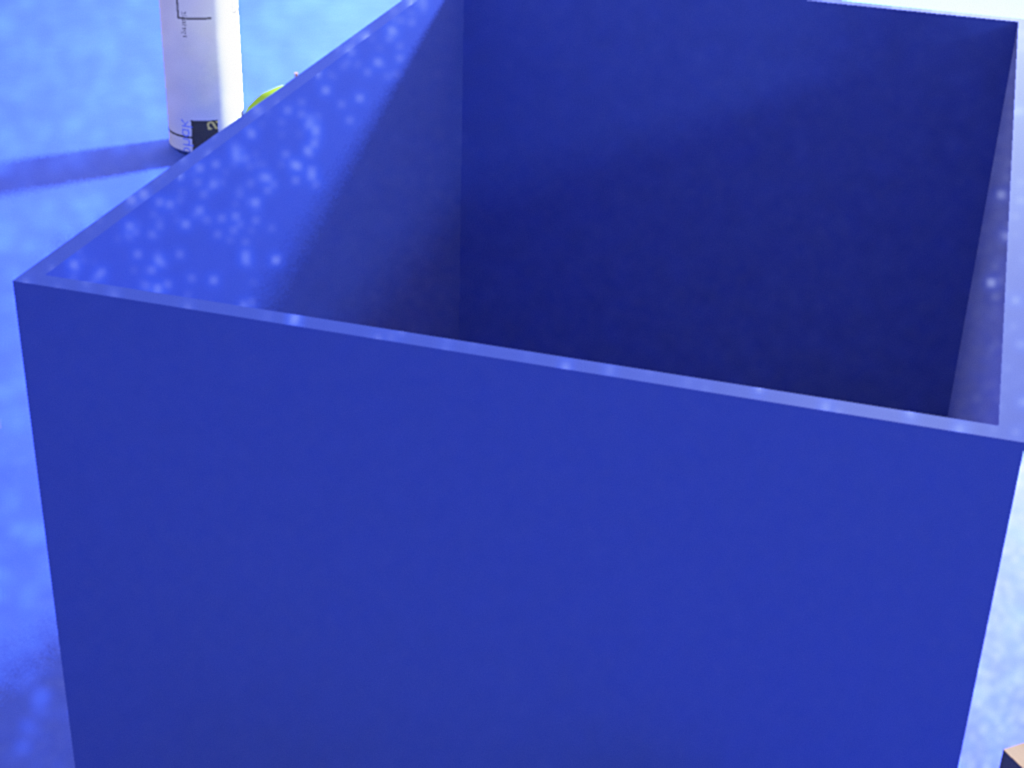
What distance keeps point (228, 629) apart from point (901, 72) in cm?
41.0

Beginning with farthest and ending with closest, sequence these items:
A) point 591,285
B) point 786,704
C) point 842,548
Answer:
point 591,285, point 786,704, point 842,548

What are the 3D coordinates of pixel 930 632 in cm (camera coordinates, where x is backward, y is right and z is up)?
(-39.6, 10.3, -6.1)

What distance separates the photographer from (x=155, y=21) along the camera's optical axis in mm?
1434

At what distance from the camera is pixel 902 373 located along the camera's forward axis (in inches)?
30.45

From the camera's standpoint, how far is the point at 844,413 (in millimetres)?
376

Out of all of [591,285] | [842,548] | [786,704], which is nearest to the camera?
[842,548]

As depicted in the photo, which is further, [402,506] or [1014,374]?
[402,506]

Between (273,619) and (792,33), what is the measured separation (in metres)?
0.392

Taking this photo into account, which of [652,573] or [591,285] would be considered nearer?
[652,573]

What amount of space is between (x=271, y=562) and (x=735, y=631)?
0.423 feet

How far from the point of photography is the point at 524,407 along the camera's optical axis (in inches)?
15.75

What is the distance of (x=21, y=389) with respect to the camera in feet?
2.722

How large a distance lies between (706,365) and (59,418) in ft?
1.380

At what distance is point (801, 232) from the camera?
2.480 feet

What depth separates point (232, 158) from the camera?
53.4cm

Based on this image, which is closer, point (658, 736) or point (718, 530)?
point (718, 530)

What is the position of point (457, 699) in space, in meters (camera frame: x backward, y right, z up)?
(-0.449, -0.015, -0.088)

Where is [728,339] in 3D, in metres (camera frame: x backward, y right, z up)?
(-0.791, 0.106, 0.022)

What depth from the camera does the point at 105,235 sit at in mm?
459

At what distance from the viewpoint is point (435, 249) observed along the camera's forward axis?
77.1cm

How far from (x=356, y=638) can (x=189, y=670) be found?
5.8 centimetres

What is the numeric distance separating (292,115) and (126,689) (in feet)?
0.698
